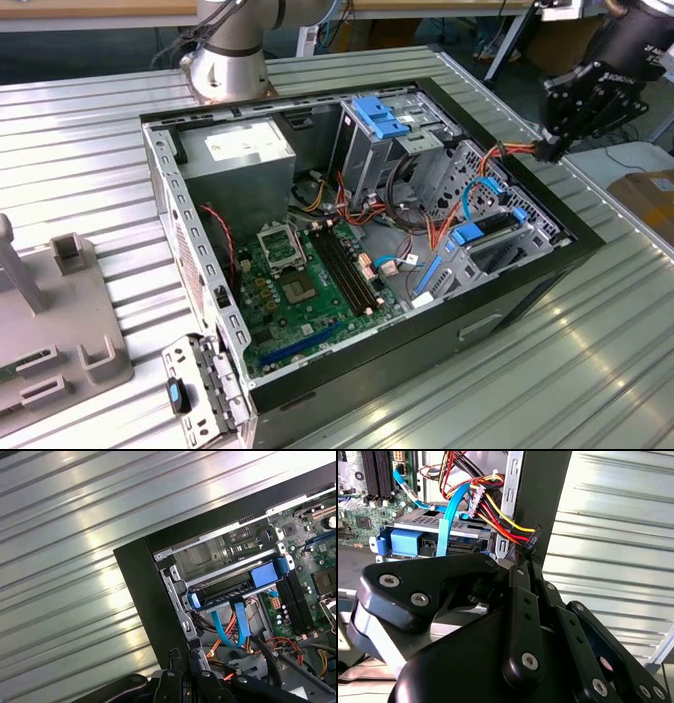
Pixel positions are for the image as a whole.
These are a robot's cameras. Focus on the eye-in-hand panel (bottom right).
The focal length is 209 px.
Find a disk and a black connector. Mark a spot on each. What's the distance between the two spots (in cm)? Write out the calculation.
Disk: pixel (412, 541), depth ≈ 21.4 cm
Black connector: pixel (531, 541), depth ≈ 16.1 cm
Offset across the image ≈ 11.7 cm
Depth offset = 21.4 − 16.1 = 5.3 cm
Straight-line distance = √(offset across the image² + depth offset²) = √(11.7² + 5.3²) = 12.8 cm
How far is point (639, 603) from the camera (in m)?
0.439
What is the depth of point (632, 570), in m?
0.403
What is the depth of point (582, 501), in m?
0.343
